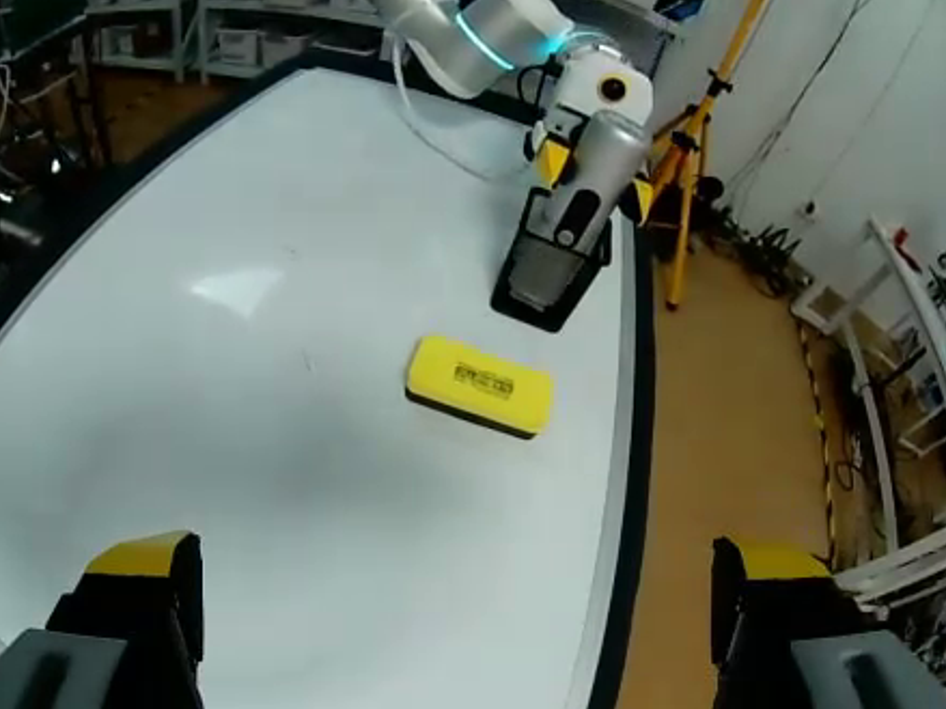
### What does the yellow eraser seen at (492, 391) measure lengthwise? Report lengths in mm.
About 110 millimeters.

